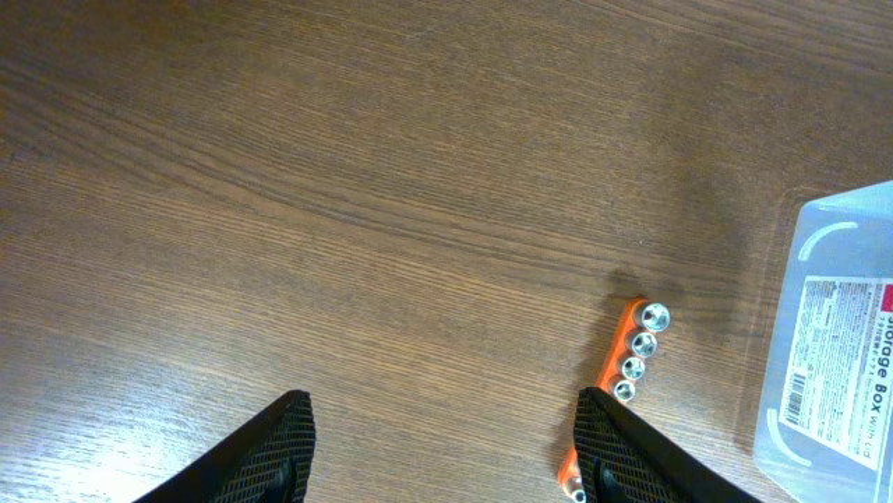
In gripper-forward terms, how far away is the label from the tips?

approximately 0.082 m

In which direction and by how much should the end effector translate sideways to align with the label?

right by 0.173 m

